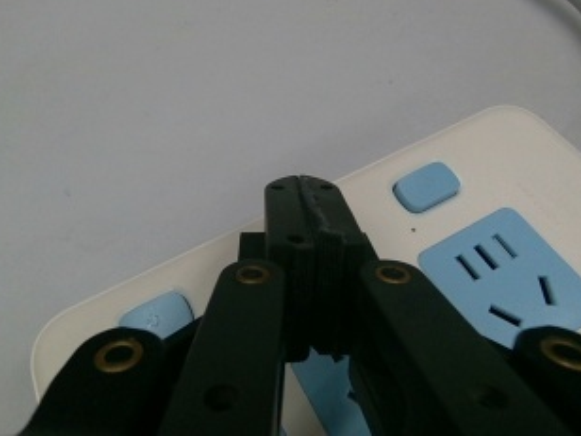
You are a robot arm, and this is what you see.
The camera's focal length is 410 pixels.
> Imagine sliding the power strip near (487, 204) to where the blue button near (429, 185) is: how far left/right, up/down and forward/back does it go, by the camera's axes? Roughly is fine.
16 mm left, 5 mm up, 2 mm forward
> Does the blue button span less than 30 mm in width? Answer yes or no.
yes
